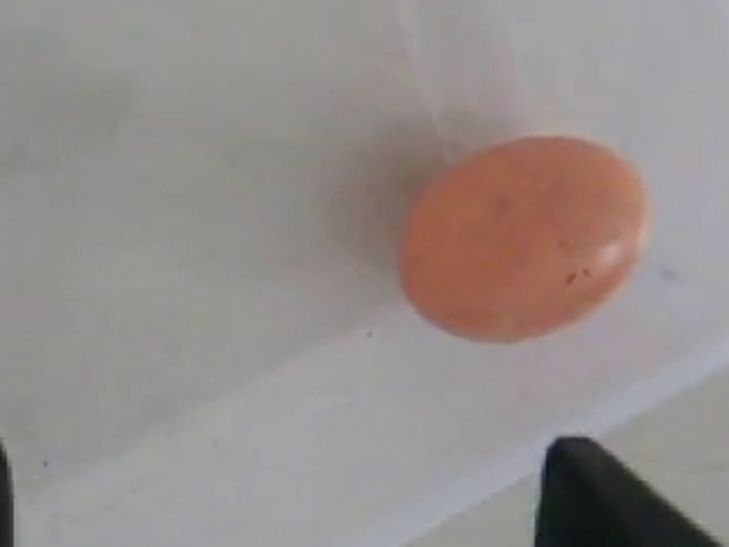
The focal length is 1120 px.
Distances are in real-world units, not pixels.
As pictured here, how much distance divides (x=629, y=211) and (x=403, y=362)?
0.069 m

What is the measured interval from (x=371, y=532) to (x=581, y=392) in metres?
0.066

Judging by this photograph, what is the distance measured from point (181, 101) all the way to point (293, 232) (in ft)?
0.134

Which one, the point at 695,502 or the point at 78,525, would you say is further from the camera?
the point at 695,502

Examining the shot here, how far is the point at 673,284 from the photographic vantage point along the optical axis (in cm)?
30.6

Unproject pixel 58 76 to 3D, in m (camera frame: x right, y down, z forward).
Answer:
(-0.065, -0.041, 0.233)

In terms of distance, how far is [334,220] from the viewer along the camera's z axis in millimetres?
265

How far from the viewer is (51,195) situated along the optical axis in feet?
0.783

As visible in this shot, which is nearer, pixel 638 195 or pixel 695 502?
pixel 638 195

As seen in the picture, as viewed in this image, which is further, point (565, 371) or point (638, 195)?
point (565, 371)

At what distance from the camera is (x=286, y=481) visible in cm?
27.7

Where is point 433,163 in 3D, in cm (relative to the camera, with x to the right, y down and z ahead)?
(1.6, -2.6, 27.1)

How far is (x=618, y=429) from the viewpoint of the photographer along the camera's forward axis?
1.021 feet

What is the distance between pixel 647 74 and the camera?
0.287 meters

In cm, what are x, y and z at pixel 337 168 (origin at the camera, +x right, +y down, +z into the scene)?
(-0.6, -2.5, 26.2)

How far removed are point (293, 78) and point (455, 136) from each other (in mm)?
44

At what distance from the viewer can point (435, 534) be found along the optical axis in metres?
0.297

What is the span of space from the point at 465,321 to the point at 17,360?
0.321 feet

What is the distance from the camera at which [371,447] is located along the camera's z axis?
11.18 inches

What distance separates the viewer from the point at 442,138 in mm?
270

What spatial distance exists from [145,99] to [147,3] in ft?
0.067
